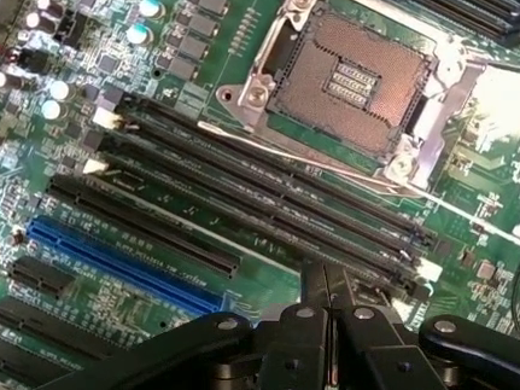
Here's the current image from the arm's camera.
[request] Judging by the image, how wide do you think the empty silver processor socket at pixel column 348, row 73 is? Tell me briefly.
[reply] roughly 58mm
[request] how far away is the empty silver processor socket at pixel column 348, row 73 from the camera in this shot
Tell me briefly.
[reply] Depth: 210mm.
